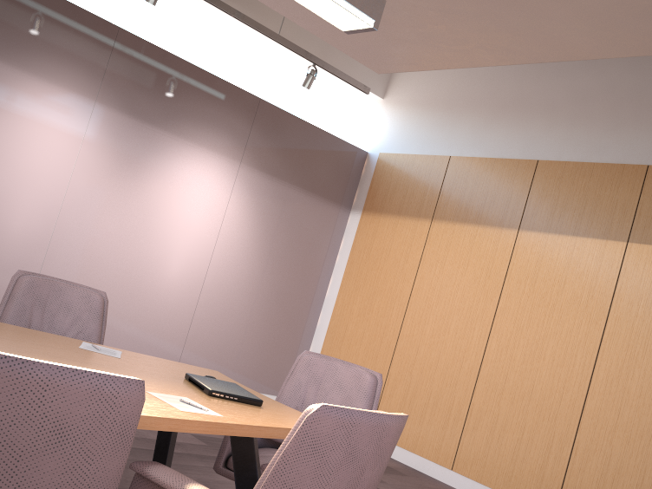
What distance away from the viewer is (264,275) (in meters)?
8.12

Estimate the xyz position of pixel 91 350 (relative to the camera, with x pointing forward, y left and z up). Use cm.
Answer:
(321, 96, -44)

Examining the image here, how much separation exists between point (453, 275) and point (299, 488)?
5495 millimetres

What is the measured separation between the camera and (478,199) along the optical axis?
737 cm

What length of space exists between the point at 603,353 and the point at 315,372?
3.00 metres

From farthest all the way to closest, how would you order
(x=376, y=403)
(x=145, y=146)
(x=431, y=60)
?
(x=145, y=146) > (x=431, y=60) > (x=376, y=403)

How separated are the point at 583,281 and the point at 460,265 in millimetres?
1341

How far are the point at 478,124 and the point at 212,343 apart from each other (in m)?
3.46

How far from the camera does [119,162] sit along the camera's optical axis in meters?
7.00

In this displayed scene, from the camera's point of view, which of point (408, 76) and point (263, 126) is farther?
point (408, 76)

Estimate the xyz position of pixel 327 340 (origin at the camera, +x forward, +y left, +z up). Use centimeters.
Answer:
(843, -2, -105)

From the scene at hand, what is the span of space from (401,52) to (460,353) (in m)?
2.90

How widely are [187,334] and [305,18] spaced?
352cm

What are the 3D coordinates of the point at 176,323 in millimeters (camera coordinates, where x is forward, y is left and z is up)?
(7542, 1449, -772)

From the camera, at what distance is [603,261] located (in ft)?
20.3

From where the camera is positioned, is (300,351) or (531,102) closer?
(531,102)

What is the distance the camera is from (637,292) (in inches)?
232

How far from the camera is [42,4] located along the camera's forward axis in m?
6.45

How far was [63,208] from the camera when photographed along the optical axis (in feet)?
22.1

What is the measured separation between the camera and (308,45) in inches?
320

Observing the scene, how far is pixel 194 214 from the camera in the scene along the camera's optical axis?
7526 millimetres

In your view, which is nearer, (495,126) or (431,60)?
(431,60)

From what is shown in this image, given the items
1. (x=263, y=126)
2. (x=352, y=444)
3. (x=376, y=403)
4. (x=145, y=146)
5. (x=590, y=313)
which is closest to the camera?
(x=352, y=444)
